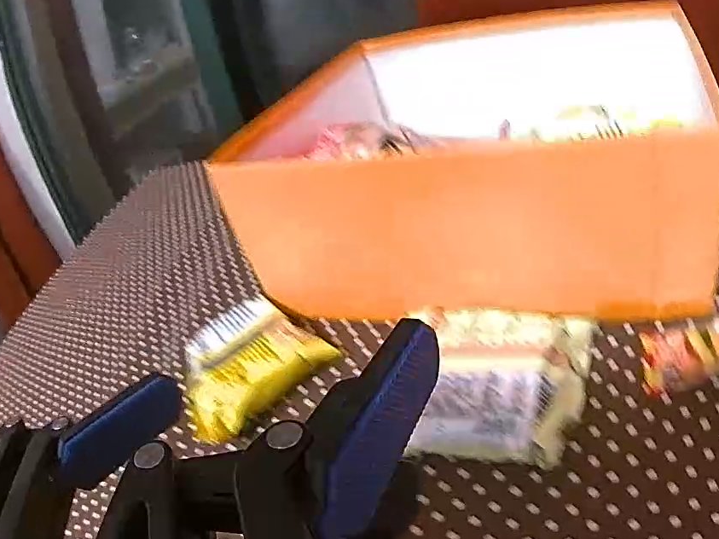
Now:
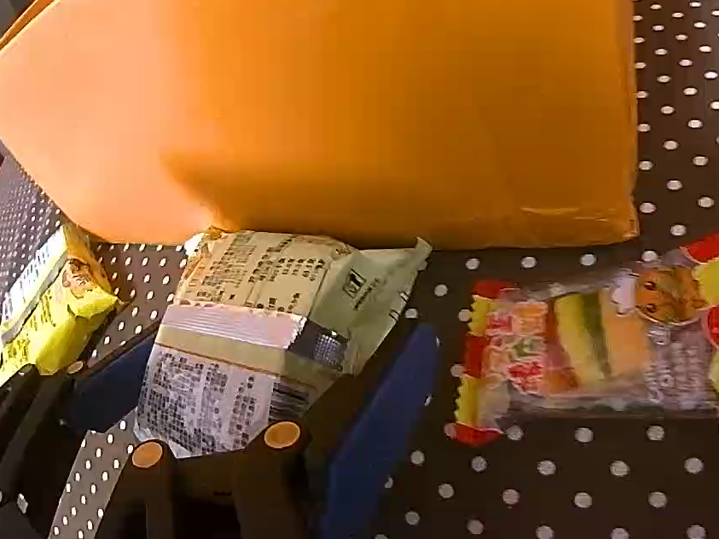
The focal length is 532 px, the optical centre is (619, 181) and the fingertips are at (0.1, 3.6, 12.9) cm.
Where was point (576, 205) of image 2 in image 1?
[682, 290]
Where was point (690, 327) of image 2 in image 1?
out of view
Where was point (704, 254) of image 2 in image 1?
out of view
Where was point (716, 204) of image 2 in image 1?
out of view
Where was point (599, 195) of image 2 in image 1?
[696, 284]
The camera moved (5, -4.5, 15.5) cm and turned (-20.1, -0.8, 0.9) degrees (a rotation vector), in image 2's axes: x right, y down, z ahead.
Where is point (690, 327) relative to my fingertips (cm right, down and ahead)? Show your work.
Same point in image 1: out of view, so can't triangulate
Depth by eye ~ 11.3 cm
Right of the camera = (x - centre x) * depth / focal length = (690 - 619) * 11.3 / 532 = 1.5 cm
Down from the camera = (y - centre y) * depth / focal length = (327 - 181) * 11.3 / 532 = 3.1 cm
From the fingertips = (right, down, depth) - fingertips = (1.5, 3.1, 11.3) - (0.1, 3.6, 12.9) = (1.4, -0.5, -1.6) cm
Between the fingers? yes
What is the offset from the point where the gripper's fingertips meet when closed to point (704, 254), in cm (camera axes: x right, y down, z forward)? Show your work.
Same point in image 1: out of view, so can't triangulate
Depth by eye ~ 12.4 cm
Right of the camera = (x - centre x) * depth / focal length = (704 - 619) * 12.4 / 532 = 2.0 cm
Down from the camera = (y - centre y) * depth / focal length = (254 - 181) * 12.4 / 532 = 1.7 cm
From the fingertips = (right, down, depth) - fingertips = (2.0, 1.7, 12.4) - (0.1, 3.6, 12.9) = (1.9, -1.9, -0.5) cm
Between the fingers? no
